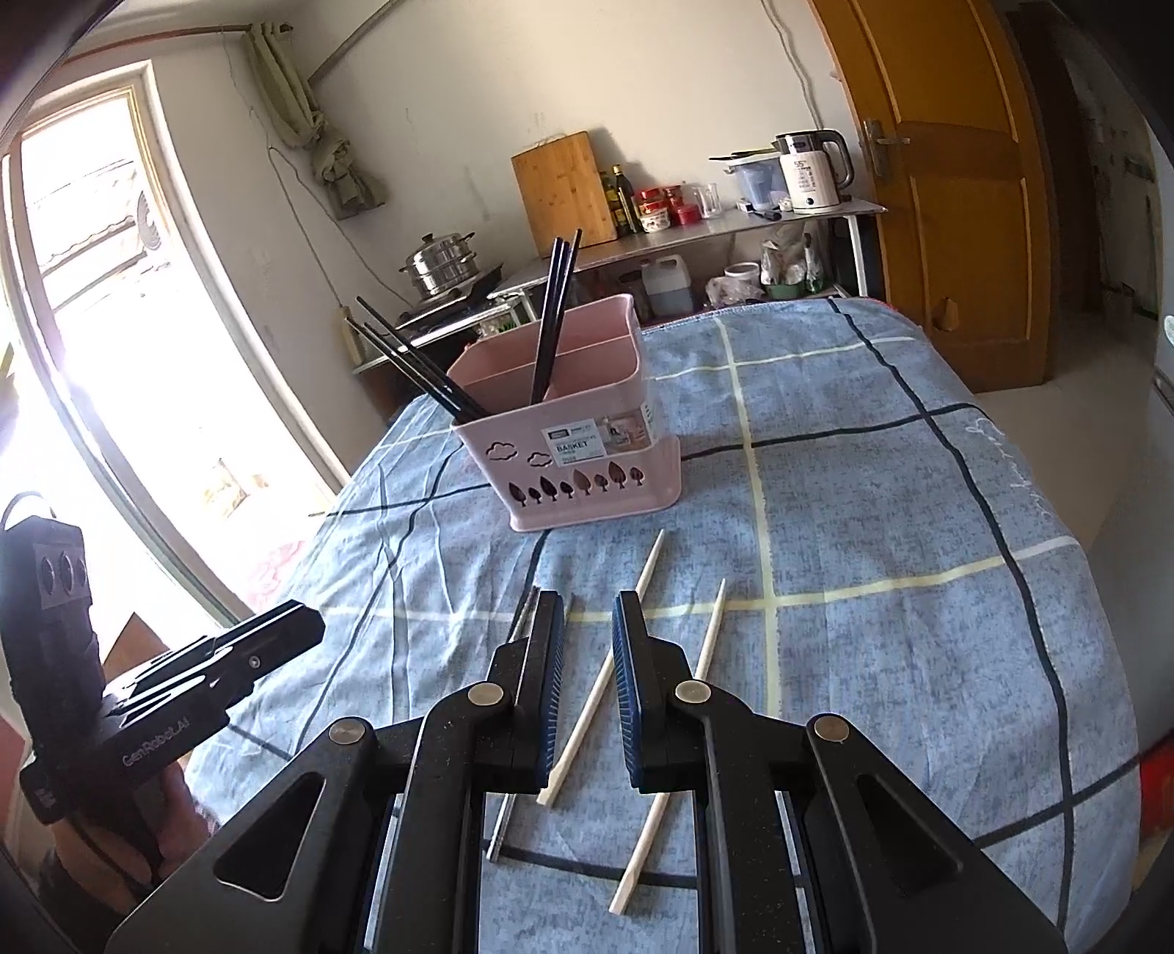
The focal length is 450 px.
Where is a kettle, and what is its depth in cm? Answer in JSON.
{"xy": [813, 187], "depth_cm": 87.6}
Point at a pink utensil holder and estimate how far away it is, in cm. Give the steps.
Location: (593, 452)
Edge pixels: (472, 457), (654, 396)
Span in the image = √((654 − 472)² + (457 − 396)²) = 192 px
Real span ≈ 14.3 cm
Distance from the camera = focal length × real span ÷ span in the image = 450 × 14.3 ÷ 192 = 33.5 cm
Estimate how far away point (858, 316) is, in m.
0.452
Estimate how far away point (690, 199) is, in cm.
133.6
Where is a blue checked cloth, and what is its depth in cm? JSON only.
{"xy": [910, 591], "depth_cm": 20.3}
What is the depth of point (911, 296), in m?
1.064
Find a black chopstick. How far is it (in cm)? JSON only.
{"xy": [409, 352], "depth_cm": 31.7}
